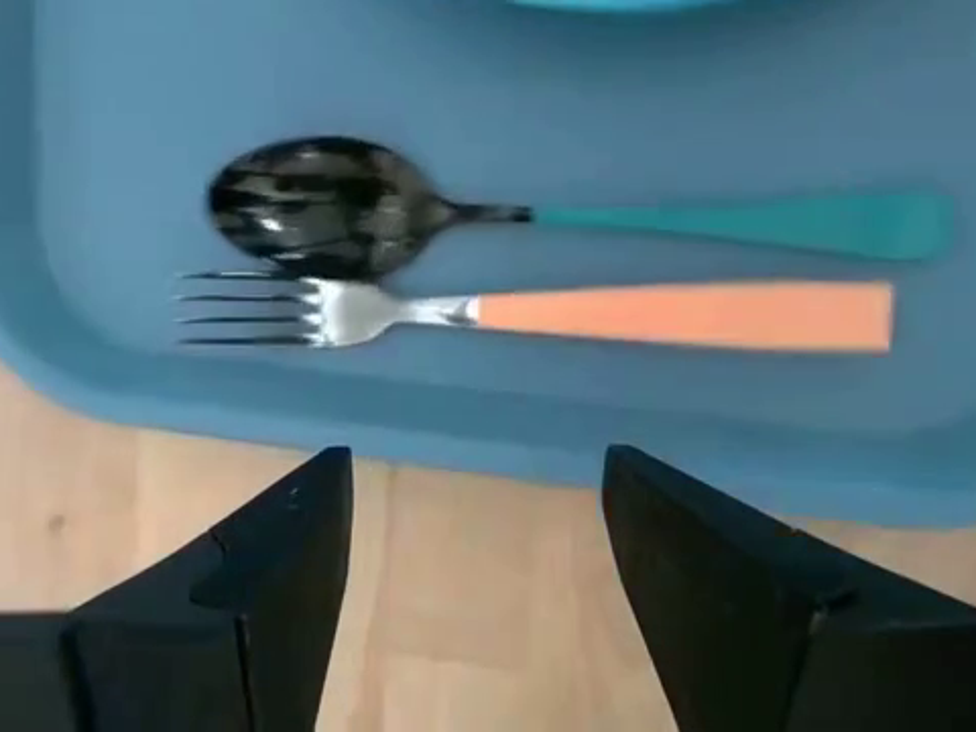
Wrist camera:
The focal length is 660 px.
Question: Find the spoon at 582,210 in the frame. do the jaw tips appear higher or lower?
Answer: In the frame, the jaw tips appear lower than the spoon at 582,210.

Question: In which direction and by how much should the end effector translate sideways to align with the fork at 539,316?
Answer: Roughly 1.0 in to the right.

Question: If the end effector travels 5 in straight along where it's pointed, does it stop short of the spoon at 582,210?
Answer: No

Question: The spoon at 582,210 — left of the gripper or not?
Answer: No

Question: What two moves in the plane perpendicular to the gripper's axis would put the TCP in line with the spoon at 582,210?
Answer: Move the gripper 1.4 in to the right and 1.3 in up.

